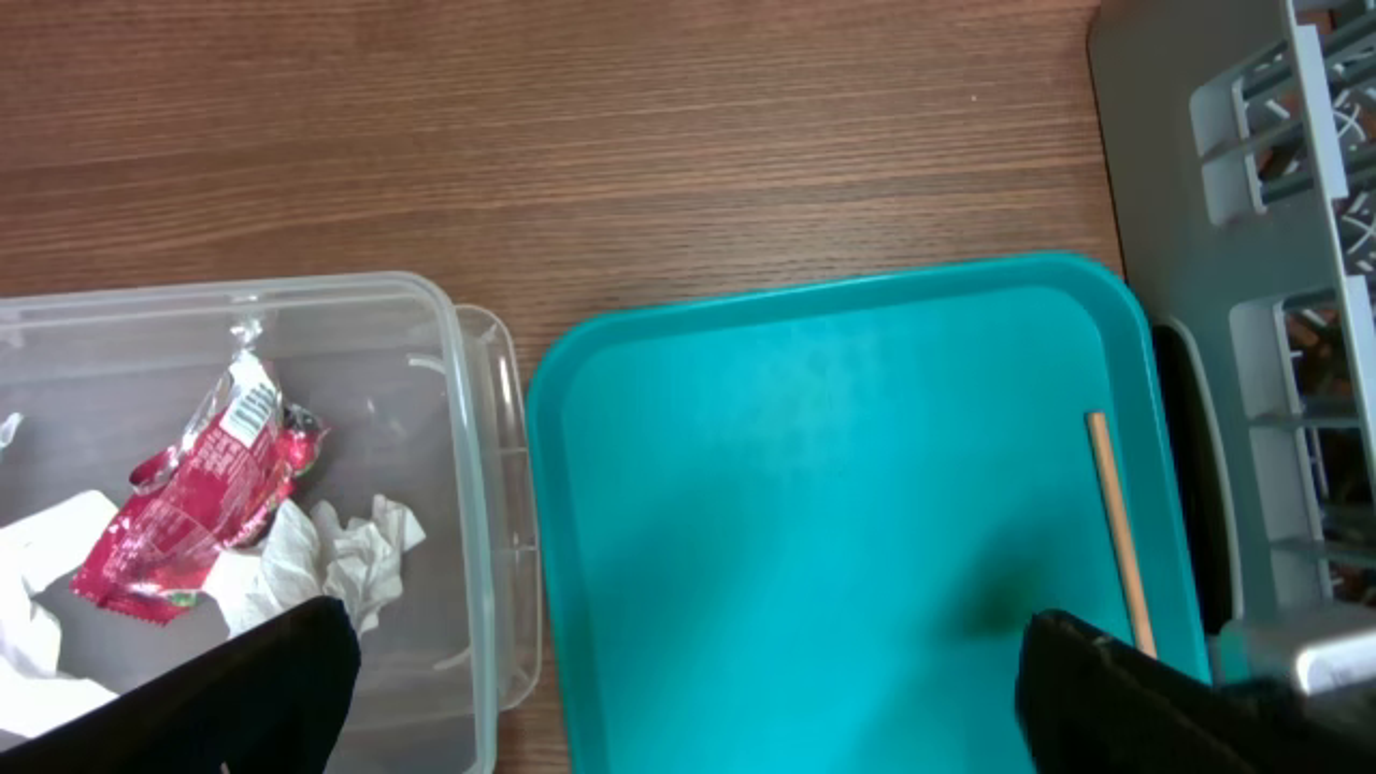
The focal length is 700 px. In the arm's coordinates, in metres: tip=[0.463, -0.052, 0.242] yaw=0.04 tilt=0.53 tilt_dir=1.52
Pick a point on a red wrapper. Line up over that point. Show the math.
Red wrapper: at (211, 486)
Spot straight below the gripper: (661, 495)
Gap right in the image ≈ -0.193 m
Gap up in the image ≈ 0.005 m
Image right, in the arm's axes = (cos(yaw), sin(yaw)) = (cos(0.04), sin(0.04)) = (0.999, 0.040)
Image up, in the arm's axes = (-sin(yaw), cos(yaw)) = (-0.040, 0.999)
Move = gap right × image right + gap up × image up = -0.193 × (0.999, 0.040) + 0.005 × (-0.040, 0.999) = (-0.193, -0.003) m
Target = tip + move = (0.463, -0.052) + (-0.193, -0.003) = (0.270, -0.055) m
Length of the move = √((-0.193)² + (-0.003)²) = 0.193 m
Lined up already (within 0.02 m)? 0.193 ≥ 0.02, so no
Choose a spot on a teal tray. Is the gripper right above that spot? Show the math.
Teal tray: at (824, 517)
Spot straight below the gripper: (661, 495)
Gap right in the image ≈ 0.080 m
Gap up in the image ≈ -0.010 m
Image right, in the arm's axes = (cos(yaw), sin(yaw)) = (cos(0.04), sin(0.04)) = (0.999, 0.040)
Image up, in the arm's axes = (-sin(yaw), cos(yaw)) = (-0.040, 0.999)
Move = gap right × image right + gap up × image up = 0.080 × (0.999, 0.040) + (-0.010) × (-0.040, 0.999) = (0.080, -0.007) m
Target = tip + move = (0.463, -0.052) + (0.080, -0.007) = (0.543, -0.059) m
Length of the move = √(0.080² + (-0.007)²) = 0.080 m
Lined up (within 0.02 m)? 0.080 ≥ 0.02, so no
